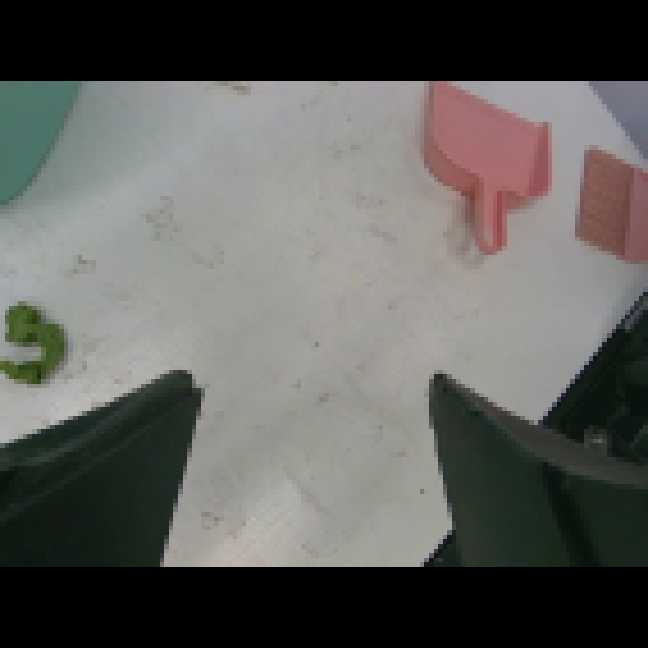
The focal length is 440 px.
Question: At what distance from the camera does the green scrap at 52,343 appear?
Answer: about 29.0 cm

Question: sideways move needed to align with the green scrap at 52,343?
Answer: 17.8 cm left

